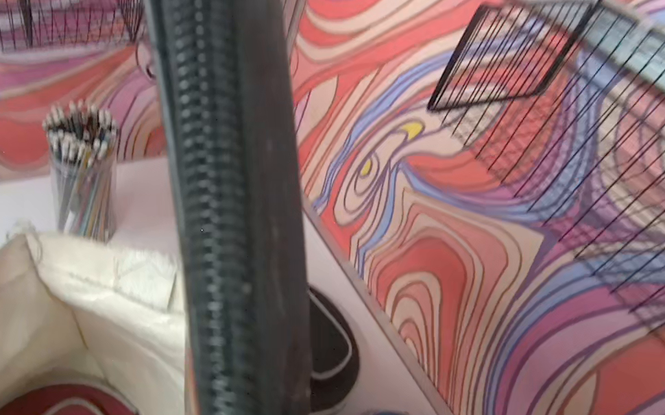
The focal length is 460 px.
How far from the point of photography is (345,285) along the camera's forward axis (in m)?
0.74

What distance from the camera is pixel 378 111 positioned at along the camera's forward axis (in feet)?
2.33

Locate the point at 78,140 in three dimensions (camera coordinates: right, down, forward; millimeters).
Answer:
(-310, -76, 509)

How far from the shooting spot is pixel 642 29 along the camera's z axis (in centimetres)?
41.1

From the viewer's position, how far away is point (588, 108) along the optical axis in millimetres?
501

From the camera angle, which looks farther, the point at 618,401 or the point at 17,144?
the point at 17,144

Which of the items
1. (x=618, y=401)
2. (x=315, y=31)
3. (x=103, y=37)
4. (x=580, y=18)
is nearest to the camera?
(x=580, y=18)

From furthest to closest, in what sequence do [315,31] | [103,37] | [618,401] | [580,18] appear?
[315,31], [103,37], [618,401], [580,18]

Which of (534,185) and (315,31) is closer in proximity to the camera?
(534,185)

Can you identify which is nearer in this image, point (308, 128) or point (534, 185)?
point (534, 185)

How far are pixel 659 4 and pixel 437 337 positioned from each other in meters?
0.44

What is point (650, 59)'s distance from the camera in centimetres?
41.0

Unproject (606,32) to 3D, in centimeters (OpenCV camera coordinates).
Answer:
(22.0, -13.7, 42.8)

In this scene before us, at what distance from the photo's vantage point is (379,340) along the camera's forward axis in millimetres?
700

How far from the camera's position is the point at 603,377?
0.54 meters

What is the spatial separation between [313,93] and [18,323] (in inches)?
23.46

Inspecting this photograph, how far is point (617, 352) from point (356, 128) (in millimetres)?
415

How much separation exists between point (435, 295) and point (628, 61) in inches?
14.14

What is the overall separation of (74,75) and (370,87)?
45.8cm

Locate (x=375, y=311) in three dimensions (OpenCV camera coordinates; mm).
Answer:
(57, 152, 755)

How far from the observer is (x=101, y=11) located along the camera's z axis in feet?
1.95

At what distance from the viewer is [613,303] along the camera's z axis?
52.5cm

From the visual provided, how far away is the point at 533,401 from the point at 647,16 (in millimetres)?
398
